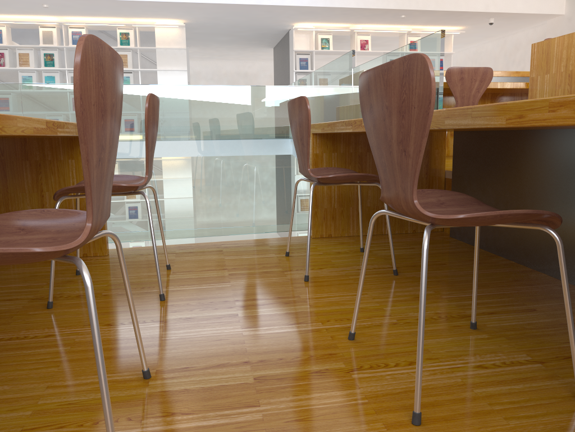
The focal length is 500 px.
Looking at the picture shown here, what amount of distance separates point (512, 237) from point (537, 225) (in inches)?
46.9

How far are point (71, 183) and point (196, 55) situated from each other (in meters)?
9.52

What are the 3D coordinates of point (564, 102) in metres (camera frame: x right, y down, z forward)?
(0.45, -0.19, 0.82)

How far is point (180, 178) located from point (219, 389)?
1576 mm

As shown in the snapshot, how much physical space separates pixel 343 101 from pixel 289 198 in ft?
1.95

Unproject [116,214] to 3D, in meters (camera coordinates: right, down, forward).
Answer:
(-0.84, -0.01, 2.46)

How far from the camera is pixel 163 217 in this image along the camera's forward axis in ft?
8.27

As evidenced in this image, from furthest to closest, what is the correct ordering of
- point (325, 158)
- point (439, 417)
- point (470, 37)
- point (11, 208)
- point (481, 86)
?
point (470, 37) → point (481, 86) → point (325, 158) → point (11, 208) → point (439, 417)

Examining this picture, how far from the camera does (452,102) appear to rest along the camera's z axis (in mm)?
4479

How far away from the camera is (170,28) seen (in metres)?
7.85

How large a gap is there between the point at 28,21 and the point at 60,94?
20.3 ft

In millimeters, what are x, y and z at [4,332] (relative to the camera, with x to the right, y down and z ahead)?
(-814, 336, 1434)

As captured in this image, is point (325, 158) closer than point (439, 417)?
No

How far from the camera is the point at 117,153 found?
2416 mm

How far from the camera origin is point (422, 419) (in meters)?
0.97

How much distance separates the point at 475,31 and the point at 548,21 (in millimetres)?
1207

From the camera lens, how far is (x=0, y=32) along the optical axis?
742 centimetres

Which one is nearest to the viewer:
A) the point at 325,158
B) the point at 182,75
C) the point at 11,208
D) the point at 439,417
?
the point at 439,417

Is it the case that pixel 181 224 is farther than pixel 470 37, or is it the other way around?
pixel 470 37

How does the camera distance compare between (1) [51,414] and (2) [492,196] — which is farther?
(2) [492,196]

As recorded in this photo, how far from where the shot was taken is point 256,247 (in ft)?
8.12

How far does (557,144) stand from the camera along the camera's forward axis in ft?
6.07

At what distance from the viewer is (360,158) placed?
266 centimetres
